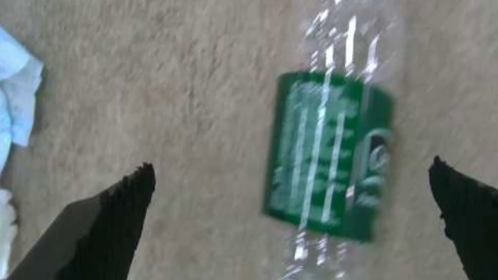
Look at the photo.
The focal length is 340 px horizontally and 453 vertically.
| object width the green label @ <332, 129> (millimetres) | 56 |
| distance from camera to the bottle @ <334, 105> (millimetres) | 151 |
| the green label @ <332, 129> to the bottle @ <334, 105> dist (millimetres) | 8 |
